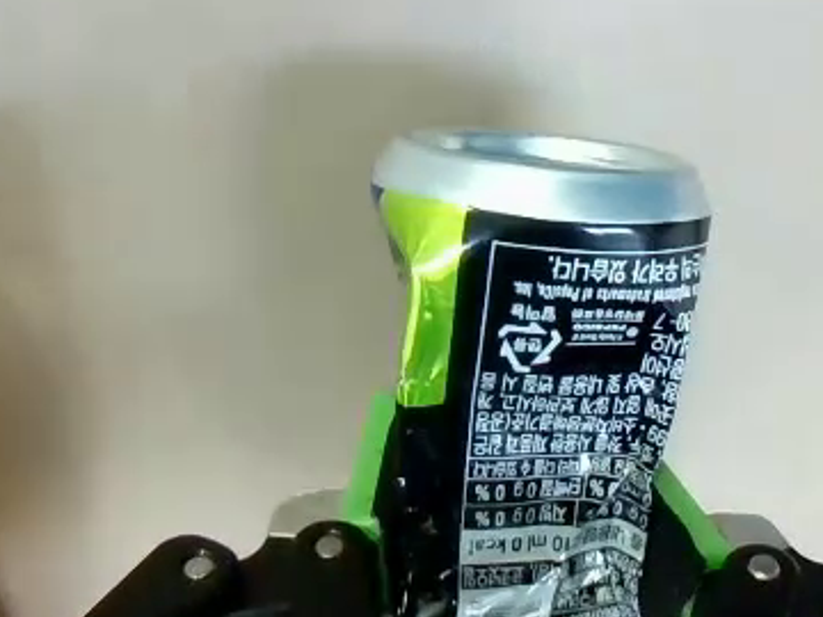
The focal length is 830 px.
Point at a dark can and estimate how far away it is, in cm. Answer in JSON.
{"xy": [547, 252], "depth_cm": 10.4}
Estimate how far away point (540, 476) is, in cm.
11.1
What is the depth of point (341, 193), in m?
0.171
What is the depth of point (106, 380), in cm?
16.9
